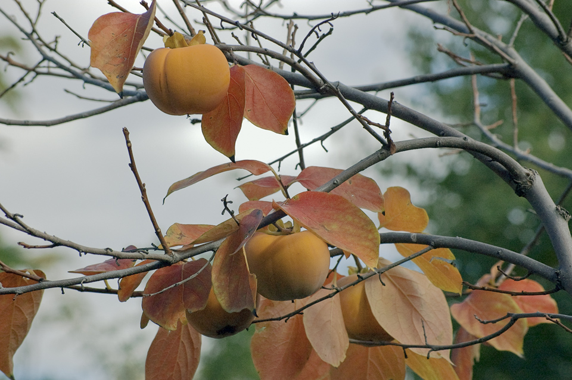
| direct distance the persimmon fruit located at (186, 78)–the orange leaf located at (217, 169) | 0.09 m |
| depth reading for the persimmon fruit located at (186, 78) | 0.59 m |
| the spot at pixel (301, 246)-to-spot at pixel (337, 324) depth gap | 0.11 m |
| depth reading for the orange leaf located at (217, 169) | 0.64 m |
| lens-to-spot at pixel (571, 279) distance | 0.66 m |
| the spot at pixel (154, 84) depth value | 0.59 m |
